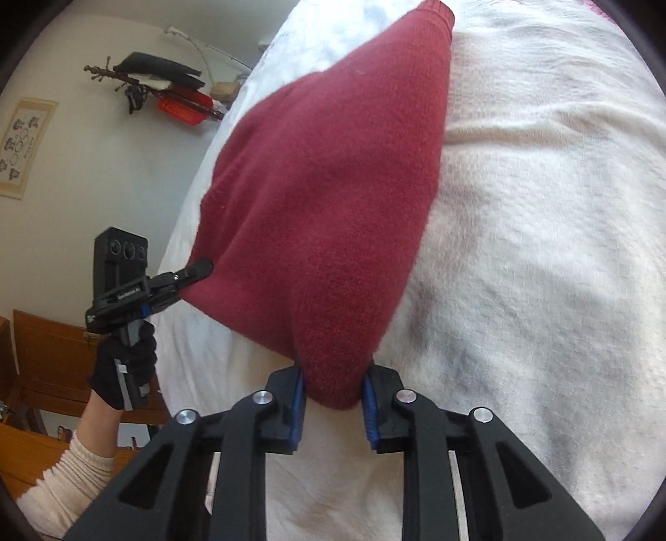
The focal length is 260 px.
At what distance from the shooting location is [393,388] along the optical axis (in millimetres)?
83

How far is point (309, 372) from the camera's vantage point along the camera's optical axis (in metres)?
0.096

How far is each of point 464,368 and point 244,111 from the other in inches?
26.95

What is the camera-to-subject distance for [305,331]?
3.94 inches

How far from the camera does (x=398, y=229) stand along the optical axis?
9.8cm

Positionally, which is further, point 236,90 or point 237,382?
point 236,90

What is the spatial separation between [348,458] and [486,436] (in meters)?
0.098

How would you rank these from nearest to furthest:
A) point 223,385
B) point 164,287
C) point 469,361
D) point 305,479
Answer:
1. point 469,361
2. point 305,479
3. point 164,287
4. point 223,385

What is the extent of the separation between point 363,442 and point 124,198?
2.390 meters

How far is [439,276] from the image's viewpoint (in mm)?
110

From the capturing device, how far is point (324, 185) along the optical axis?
0.377ft

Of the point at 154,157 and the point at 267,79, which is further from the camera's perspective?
the point at 154,157

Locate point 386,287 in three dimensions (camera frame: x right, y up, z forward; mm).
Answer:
(20, -1, 97)

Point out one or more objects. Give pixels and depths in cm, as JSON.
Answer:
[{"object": "sweater", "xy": [333, 187], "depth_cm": 11.1}, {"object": "bedspread", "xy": [541, 250], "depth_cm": 7.8}]

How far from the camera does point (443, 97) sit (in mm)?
107

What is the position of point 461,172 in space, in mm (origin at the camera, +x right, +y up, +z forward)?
(68, 59, 115)

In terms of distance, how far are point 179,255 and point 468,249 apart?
1.935ft

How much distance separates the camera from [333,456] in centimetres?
13.0
